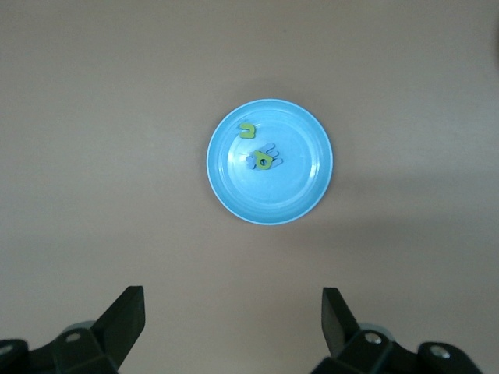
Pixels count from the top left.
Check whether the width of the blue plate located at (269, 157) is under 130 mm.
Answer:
No.
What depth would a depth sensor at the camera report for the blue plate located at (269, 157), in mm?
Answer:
Around 483 mm.
